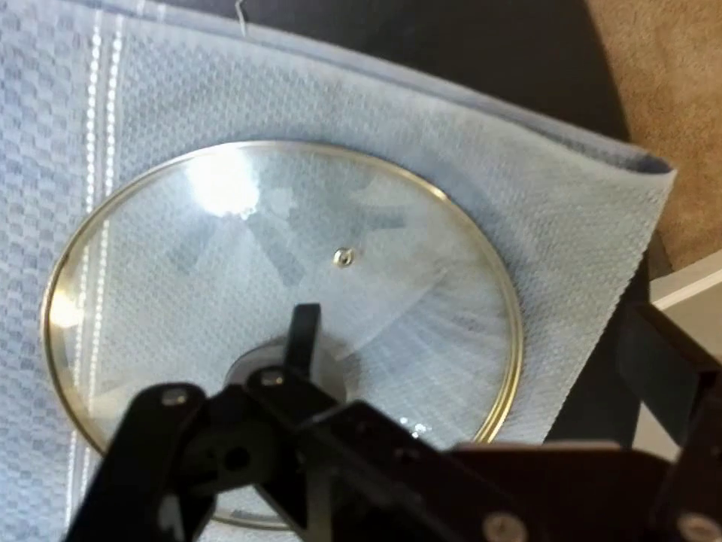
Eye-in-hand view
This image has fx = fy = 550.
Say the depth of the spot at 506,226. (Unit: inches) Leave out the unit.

11.6

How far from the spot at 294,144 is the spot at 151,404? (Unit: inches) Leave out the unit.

7.5

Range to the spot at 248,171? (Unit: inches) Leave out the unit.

11.0

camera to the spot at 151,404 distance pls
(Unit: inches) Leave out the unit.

4.1

